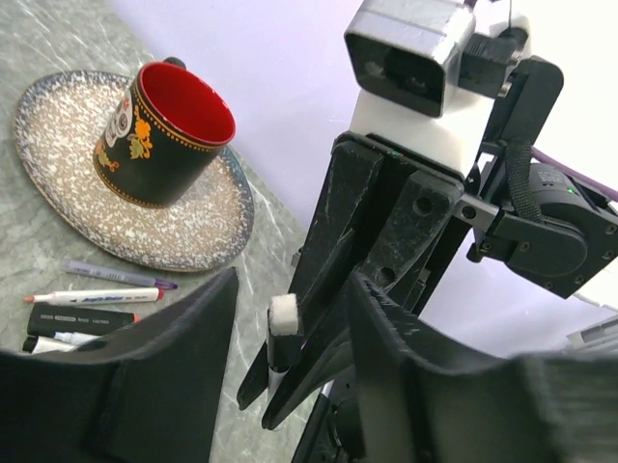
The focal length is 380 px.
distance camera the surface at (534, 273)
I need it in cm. About 22.8 cm
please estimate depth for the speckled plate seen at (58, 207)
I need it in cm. About 31.9 cm
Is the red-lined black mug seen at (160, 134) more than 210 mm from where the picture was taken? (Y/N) Y
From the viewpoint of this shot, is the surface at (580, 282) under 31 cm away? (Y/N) Y
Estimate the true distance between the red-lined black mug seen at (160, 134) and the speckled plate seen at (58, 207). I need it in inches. About 4.2 in
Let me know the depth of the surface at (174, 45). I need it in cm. About 61.4 cm
